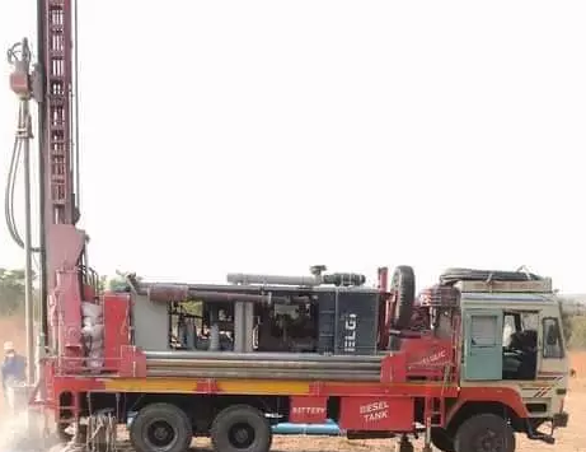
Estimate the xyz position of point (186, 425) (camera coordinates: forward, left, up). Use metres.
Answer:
(14.99, 1.65, -3.08)

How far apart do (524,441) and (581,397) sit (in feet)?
32.4

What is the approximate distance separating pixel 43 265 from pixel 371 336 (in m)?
5.46

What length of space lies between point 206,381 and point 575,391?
724 inches

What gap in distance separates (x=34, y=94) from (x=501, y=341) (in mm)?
8426

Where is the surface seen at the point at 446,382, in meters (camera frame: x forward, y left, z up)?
(15.11, -2.40, -2.43)

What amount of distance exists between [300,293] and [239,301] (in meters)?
1.00

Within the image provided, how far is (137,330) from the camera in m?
15.2

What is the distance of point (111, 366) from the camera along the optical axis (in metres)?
15.0

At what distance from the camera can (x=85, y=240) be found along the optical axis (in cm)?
1572

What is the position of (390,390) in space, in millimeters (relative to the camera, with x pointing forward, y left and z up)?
(15090, -1522, -2548)

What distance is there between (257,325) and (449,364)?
3147 mm

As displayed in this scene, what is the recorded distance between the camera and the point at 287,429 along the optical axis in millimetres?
18140

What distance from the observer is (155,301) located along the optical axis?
49.6ft

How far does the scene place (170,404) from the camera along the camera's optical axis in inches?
595

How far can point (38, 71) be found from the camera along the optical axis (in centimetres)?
1566

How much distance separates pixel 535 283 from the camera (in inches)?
616

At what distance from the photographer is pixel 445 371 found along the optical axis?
15.1 metres
